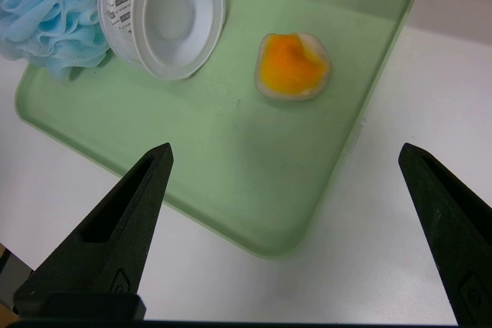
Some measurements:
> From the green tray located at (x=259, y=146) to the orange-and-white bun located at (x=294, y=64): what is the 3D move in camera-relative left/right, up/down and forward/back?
right by 2.6cm; up by 6.0cm; back by 4.0cm
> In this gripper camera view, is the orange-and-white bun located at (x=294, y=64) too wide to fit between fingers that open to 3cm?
yes
